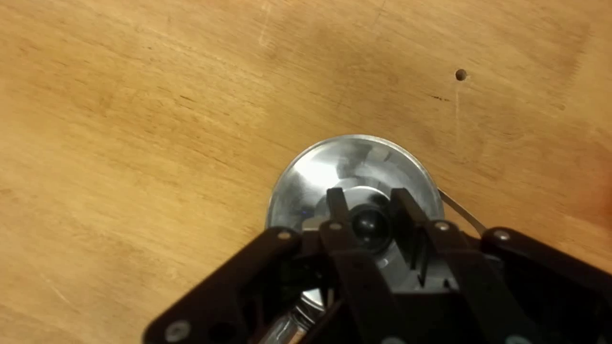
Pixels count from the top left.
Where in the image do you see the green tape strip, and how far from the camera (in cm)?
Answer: green tape strip not visible
